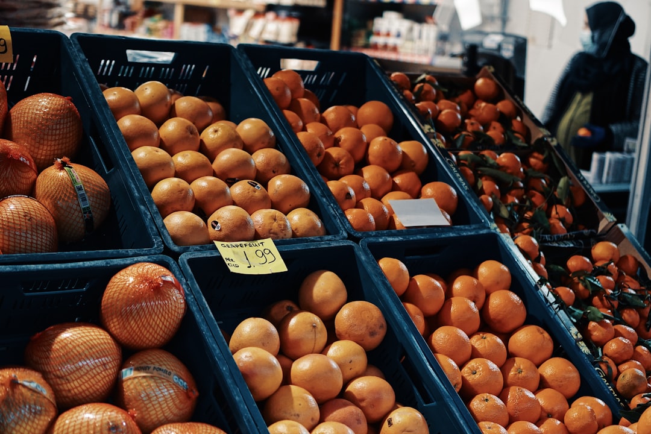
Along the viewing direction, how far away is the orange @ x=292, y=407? approximately 145.9 centimetres
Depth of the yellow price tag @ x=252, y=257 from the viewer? approximately 160.9 centimetres
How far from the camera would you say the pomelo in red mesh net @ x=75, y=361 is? approximately 137.2 centimetres
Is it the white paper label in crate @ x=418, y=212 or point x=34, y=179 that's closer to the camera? point x=34, y=179
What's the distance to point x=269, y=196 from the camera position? approximately 179.7 centimetres
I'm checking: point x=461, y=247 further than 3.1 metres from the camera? no
